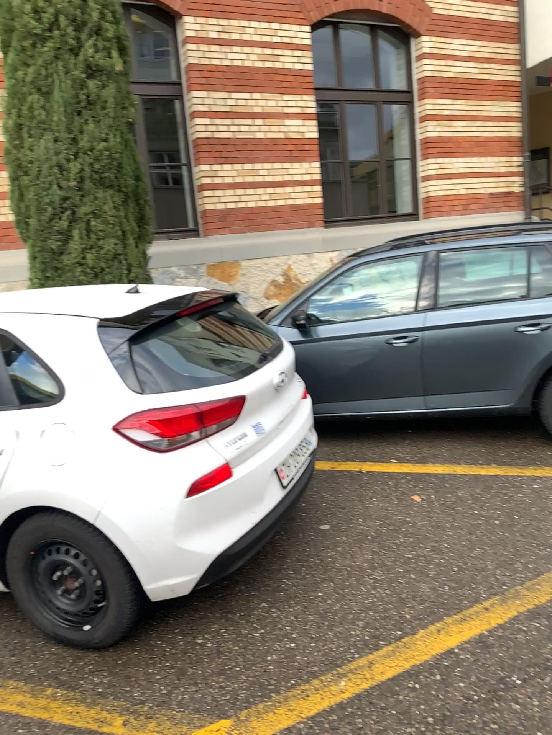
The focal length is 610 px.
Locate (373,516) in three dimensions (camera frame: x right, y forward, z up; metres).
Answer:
(0.56, 3.46, -0.89)

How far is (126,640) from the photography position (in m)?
2.57

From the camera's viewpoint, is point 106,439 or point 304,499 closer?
point 106,439

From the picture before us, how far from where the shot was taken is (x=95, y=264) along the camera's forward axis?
4789 mm

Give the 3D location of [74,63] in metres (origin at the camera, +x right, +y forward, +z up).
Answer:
(-1.47, 4.50, 2.18)

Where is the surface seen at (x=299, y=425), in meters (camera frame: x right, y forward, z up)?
(0.12, 3.10, -0.33)

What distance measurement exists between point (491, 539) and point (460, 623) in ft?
2.39

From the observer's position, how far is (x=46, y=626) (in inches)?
105

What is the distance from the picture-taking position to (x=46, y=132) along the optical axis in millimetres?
4559

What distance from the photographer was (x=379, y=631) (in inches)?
97.1

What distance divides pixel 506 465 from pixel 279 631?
2114 mm

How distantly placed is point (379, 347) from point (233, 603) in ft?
6.93

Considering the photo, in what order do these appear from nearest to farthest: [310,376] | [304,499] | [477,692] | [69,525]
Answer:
1. [477,692]
2. [69,525]
3. [304,499]
4. [310,376]

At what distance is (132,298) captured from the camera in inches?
114

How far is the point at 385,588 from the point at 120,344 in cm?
160

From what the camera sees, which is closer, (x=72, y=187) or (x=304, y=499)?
(x=304, y=499)

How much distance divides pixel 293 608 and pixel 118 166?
11.7ft

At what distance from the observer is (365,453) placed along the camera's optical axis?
443 centimetres

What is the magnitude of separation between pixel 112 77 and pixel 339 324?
2530 millimetres

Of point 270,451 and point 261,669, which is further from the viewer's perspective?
point 270,451

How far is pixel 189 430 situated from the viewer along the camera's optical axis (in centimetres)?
242

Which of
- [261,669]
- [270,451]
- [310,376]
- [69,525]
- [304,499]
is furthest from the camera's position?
[310,376]

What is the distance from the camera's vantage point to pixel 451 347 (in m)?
4.12
